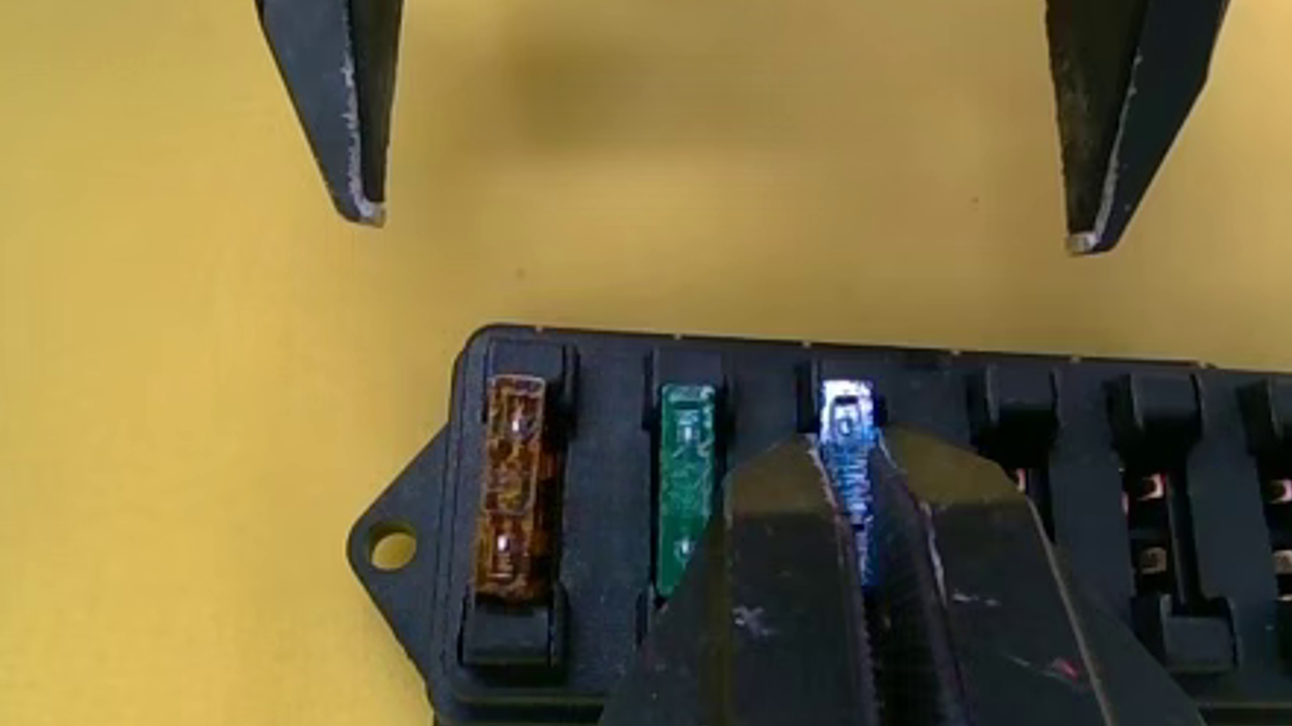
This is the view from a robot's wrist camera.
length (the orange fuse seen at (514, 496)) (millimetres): 22
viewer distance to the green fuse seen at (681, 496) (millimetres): 112
